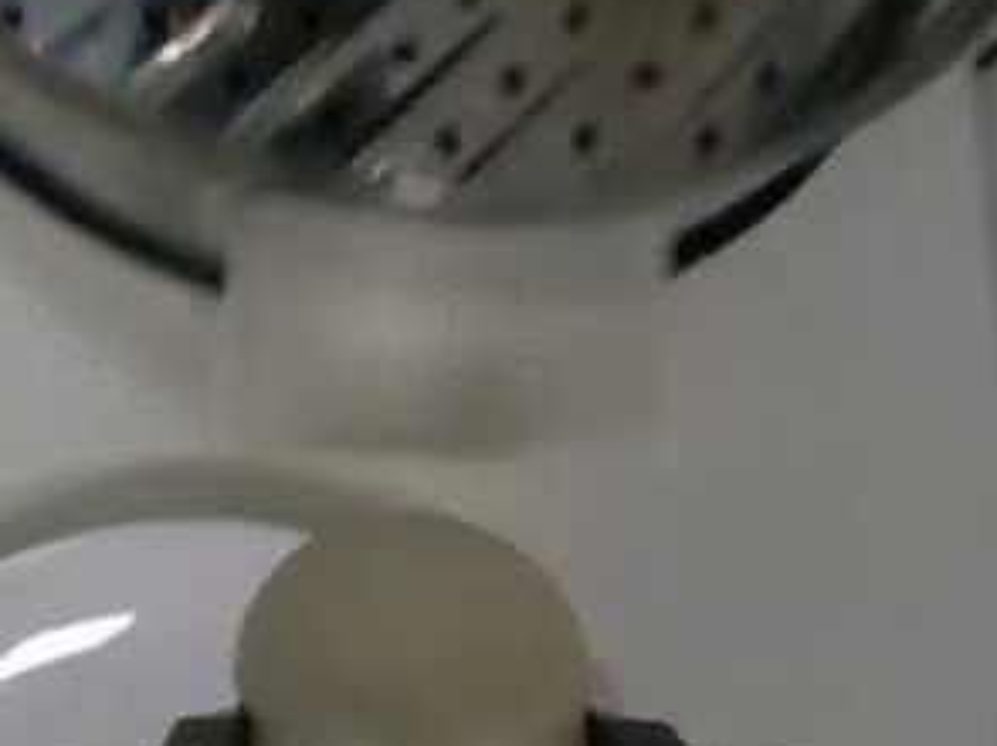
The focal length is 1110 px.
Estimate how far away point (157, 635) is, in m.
0.366
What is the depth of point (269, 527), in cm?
39.1
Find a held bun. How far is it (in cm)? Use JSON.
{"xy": [412, 652], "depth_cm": 21.5}
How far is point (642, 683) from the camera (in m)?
0.402
